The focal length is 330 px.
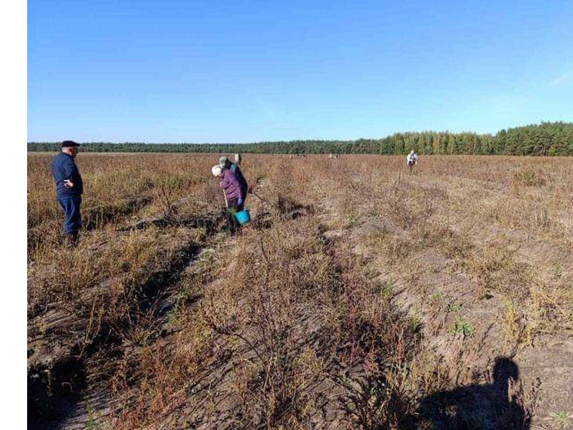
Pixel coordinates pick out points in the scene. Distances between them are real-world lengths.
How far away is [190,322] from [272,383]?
1.28 meters

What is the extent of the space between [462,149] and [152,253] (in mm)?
59155

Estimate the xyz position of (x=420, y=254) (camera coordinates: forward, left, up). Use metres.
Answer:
(4.55, -1.92, -0.56)

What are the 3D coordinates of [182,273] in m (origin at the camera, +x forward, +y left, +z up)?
(4.43, 1.36, -0.77)

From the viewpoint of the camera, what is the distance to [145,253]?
470cm

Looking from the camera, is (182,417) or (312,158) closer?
(182,417)

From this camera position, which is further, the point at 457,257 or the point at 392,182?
the point at 392,182

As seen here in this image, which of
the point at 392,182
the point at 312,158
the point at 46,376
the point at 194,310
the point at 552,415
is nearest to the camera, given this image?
the point at 552,415

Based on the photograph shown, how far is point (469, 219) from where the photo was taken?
639 cm

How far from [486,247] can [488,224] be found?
1.90m

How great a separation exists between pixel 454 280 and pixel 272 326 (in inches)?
91.0

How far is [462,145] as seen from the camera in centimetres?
5349

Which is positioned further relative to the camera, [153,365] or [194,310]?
[194,310]

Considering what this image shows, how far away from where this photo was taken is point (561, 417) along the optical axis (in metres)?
1.88

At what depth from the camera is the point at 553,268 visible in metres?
3.91

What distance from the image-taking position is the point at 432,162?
22.7 metres

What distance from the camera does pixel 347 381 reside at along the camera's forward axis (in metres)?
2.25

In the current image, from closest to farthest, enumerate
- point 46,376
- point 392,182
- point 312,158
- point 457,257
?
point 46,376, point 457,257, point 392,182, point 312,158

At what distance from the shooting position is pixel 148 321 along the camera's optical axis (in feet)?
10.7

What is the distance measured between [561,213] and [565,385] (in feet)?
19.5

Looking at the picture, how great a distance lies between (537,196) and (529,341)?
26.0 feet

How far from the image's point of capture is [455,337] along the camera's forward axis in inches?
106

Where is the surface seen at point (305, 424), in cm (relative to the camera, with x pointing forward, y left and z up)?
(192, -11, -123)
